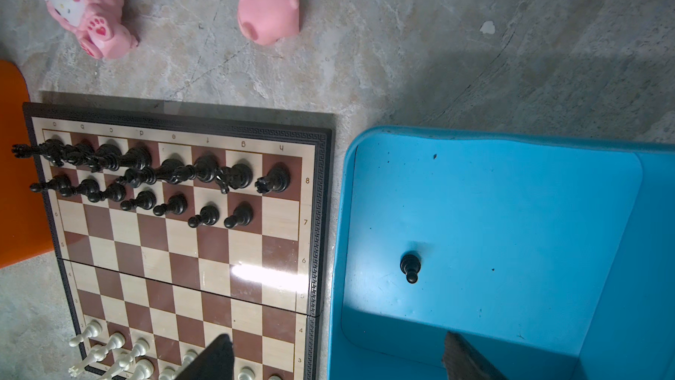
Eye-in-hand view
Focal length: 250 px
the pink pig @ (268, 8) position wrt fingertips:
Left 4.1 cm, up 11.9 cm, forward 13.2 cm.
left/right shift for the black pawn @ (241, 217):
Left 7.4 cm.
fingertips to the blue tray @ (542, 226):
16.9 cm.
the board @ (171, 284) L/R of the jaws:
Left.
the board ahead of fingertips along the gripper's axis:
12.3 cm.
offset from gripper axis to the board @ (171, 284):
Left 15.6 cm, down 8.5 cm.
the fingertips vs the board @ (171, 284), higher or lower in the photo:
Lower.
